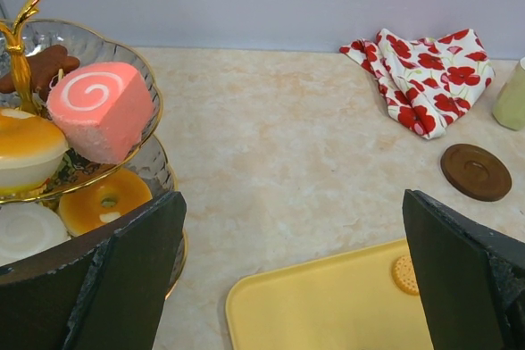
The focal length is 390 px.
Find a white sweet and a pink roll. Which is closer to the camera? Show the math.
White sweet: at (29, 229), depth ~ 26.6 cm
Pink roll: at (100, 105), depth ~ 21.6 cm
Comparison: 21.6 < 26.6
Closer to the camera: pink roll
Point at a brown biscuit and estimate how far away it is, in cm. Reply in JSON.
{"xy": [53, 60], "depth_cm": 25.1}
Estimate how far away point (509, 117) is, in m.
0.69
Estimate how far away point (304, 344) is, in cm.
38.9
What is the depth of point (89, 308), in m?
0.08
